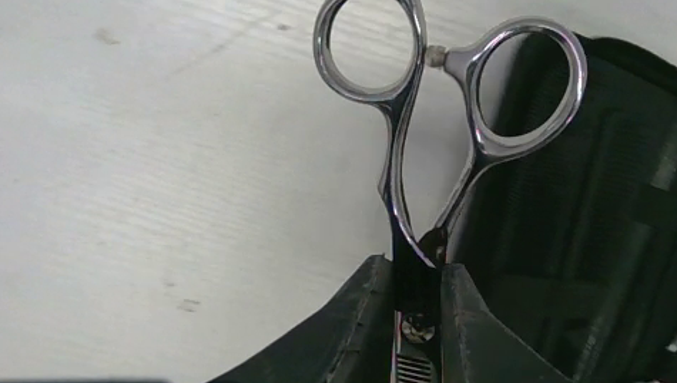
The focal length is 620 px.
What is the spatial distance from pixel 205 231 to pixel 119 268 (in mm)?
42

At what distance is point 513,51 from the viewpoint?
0.25 meters

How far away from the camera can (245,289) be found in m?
0.29

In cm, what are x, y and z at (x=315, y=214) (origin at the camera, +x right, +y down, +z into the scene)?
(-0.9, 1.0, 28.5)

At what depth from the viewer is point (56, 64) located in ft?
0.90

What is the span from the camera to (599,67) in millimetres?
234

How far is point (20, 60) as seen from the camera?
0.28m

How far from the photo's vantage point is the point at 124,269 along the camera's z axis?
29.1cm

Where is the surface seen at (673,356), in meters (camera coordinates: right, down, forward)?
(0.165, 0.082, 0.281)

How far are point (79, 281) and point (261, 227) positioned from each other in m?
0.08

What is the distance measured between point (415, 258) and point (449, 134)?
142mm

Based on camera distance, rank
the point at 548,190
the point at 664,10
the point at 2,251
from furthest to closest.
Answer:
1. the point at 2,251
2. the point at 664,10
3. the point at 548,190

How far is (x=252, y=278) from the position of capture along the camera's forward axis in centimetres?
29.1

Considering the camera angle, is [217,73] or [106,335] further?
[106,335]

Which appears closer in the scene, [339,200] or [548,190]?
[548,190]

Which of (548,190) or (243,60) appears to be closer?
(548,190)

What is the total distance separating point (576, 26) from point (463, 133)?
0.230 ft

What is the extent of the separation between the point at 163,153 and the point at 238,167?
1.26 inches

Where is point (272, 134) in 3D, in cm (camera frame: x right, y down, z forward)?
(-2.7, -2.5, 27.9)

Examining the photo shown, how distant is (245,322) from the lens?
0.29 m

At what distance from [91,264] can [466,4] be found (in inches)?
7.89

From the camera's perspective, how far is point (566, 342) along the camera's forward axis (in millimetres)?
274

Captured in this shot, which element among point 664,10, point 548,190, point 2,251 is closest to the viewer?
point 548,190
